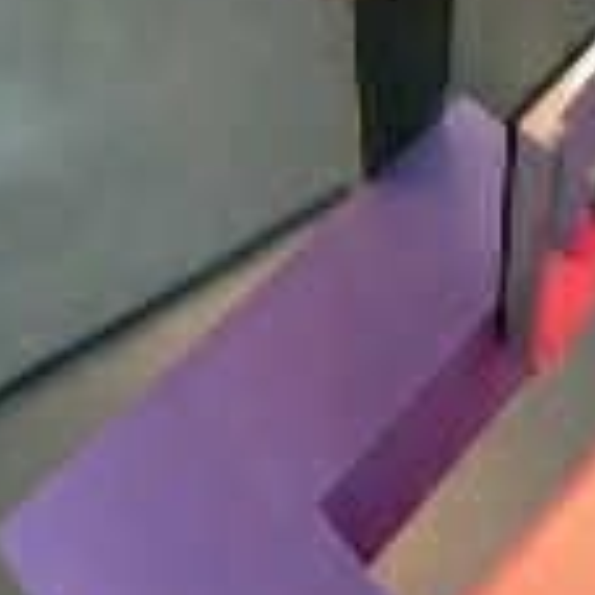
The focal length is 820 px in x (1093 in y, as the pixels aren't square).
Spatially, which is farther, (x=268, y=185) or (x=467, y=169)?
(x=268, y=185)

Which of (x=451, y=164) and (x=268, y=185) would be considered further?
(x=268, y=185)

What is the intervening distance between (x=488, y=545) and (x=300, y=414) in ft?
0.748

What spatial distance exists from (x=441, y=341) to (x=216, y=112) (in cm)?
34.2

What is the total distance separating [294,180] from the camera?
466 millimetres

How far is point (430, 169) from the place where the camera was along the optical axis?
5.64 inches

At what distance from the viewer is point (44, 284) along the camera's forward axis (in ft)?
1.282

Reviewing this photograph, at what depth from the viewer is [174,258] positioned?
423 mm

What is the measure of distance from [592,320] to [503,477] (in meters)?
0.106

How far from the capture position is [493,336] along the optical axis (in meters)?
0.130

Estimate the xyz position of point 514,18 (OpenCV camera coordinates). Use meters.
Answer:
(0.135, -0.130, 0.507)

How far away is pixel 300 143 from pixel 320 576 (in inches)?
14.78

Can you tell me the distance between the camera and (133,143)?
425mm

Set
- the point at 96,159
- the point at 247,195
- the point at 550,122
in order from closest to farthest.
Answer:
the point at 550,122 < the point at 96,159 < the point at 247,195

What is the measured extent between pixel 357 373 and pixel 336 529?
1.8 centimetres

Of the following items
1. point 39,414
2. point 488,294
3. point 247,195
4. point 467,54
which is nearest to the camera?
point 488,294

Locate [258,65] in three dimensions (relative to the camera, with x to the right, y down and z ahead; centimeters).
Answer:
(-2.0, -9.5, 46.9)

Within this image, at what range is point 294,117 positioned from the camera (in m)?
0.474

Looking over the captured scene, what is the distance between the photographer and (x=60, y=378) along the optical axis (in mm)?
387

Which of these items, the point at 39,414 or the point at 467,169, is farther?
the point at 39,414

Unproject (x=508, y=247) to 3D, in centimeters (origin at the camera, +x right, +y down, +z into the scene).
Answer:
(3.2, -0.6, 12.1)

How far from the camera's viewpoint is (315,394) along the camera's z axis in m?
0.122

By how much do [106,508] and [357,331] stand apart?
41mm
